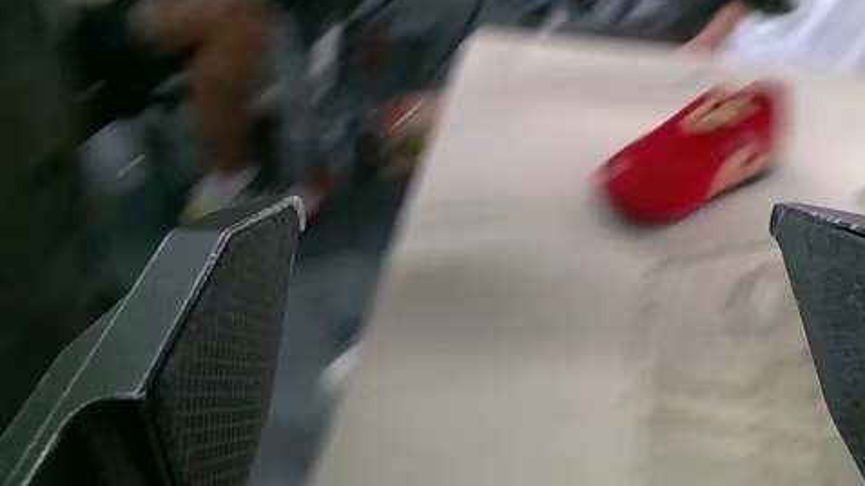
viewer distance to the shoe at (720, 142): 48.3 cm.
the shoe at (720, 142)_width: 6.2 cm.
